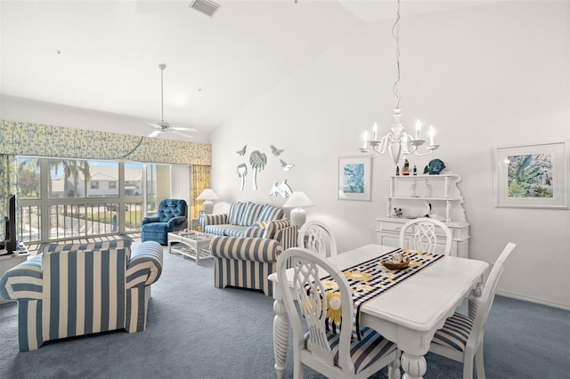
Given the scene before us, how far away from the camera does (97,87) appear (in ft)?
15.9

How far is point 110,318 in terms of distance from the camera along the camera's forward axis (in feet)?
8.11

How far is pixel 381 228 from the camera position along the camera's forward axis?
13.4ft

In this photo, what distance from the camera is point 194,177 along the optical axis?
7387mm

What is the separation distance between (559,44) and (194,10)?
403 cm

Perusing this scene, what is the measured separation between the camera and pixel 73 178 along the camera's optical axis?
6516 mm

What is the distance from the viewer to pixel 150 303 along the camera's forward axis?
317cm

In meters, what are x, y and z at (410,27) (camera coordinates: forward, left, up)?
(4.07, -1.72, 2.23)

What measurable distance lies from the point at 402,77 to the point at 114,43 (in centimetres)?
388

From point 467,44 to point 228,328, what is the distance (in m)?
4.20

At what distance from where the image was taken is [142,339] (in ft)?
8.02

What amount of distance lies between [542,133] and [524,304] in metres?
1.87

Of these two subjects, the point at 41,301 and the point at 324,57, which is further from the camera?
the point at 324,57

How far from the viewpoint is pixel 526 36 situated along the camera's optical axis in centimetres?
328

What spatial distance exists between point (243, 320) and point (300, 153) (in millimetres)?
3389

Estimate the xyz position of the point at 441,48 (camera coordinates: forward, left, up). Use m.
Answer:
(3.84, -2.02, 1.83)

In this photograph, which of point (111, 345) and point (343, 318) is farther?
point (111, 345)

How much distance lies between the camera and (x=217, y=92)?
18.6 ft

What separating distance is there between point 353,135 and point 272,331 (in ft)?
10.6

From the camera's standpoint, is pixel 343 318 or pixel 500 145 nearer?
pixel 343 318

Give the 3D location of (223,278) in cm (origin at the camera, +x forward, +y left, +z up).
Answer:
(365, 75, -109)

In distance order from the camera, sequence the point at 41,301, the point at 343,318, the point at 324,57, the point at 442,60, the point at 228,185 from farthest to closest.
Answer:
1. the point at 228,185
2. the point at 324,57
3. the point at 442,60
4. the point at 41,301
5. the point at 343,318

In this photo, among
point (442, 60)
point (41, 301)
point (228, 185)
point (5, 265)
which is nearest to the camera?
point (41, 301)
